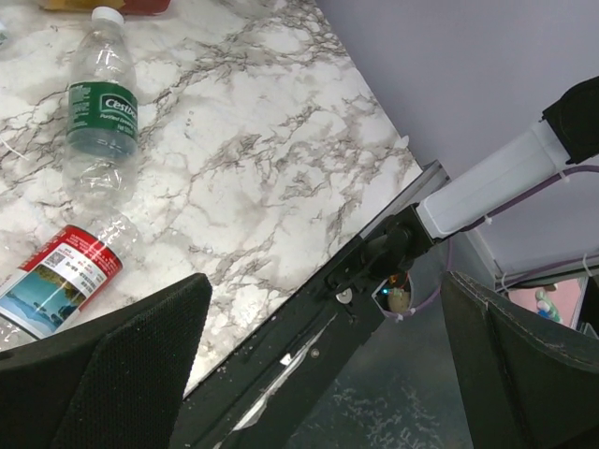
Query: If the gripper moved a little to the left in this view, would it get closer to the dark green label near (102,103)?
Result: yes
Query: For the quickest grab of the dark green label near (102,103), should the gripper parked at the right or left edge of the picture be used?
Result: left
Query: To centre the red-and-white label near (41,296) by extending the frame, which side should I extend, right or left?
Result: left
Query: Would the red-and-white label near (41,296) have a smaller row number than the dark green label near (102,103) in an image array where row 0 is the top?
Result: no
